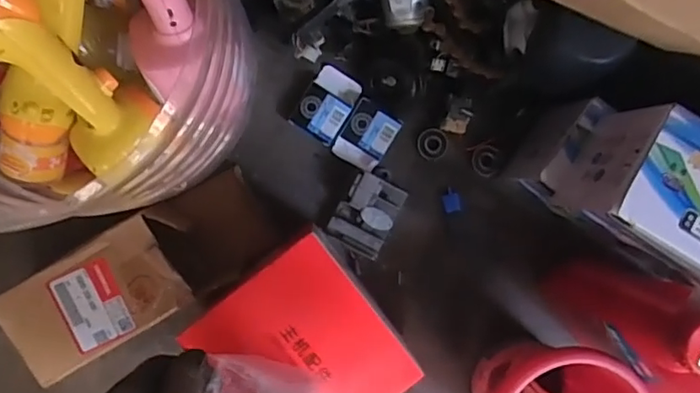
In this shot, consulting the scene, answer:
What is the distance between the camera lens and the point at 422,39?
549 mm

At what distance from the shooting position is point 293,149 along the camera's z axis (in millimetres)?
573

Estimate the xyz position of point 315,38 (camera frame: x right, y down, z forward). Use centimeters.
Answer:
(-3.4, -15.2, 54.0)

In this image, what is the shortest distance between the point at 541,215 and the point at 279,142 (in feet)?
0.919

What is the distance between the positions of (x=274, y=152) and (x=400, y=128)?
129mm

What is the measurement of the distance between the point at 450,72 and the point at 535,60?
0.354 ft

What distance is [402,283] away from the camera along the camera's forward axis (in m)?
0.585

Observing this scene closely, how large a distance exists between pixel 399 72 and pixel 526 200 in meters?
0.186

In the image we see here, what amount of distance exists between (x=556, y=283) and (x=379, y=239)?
189mm

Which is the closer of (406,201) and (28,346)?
(28,346)

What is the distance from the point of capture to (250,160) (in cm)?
56.4

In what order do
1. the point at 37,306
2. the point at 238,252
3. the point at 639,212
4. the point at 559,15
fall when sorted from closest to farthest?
the point at 639,212 → the point at 559,15 → the point at 37,306 → the point at 238,252

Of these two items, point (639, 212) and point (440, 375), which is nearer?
point (639, 212)

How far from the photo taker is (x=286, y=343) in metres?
0.466

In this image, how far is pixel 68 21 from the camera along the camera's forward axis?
402 millimetres

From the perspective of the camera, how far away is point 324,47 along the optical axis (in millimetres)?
560

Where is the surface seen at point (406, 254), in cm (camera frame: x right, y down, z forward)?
(5.9, 6.0, 58.2)

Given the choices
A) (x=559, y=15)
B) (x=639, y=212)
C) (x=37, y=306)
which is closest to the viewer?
(x=639, y=212)

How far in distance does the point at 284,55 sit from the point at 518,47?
8.73 inches

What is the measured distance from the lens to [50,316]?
47.8cm

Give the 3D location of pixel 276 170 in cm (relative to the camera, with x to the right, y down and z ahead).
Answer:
(-7.5, -2.6, 57.0)

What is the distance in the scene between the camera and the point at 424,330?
59.3 cm

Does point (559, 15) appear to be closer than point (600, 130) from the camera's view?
Yes
